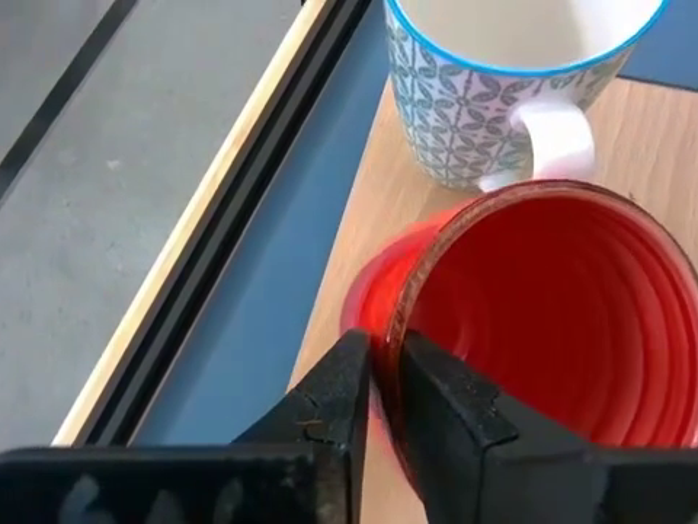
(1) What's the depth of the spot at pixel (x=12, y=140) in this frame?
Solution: Approx. 126.3 centimeters.
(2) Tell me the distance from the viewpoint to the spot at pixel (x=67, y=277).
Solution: Approx. 114.3 centimeters.
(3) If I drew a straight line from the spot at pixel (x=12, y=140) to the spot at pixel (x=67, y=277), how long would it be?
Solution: Approx. 45.1 centimeters.
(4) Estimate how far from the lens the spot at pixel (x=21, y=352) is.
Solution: Approx. 110.9 centimeters.
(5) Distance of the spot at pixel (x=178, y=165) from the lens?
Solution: Approx. 117.9 centimeters.
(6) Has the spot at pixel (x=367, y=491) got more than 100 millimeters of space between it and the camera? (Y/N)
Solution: Y.
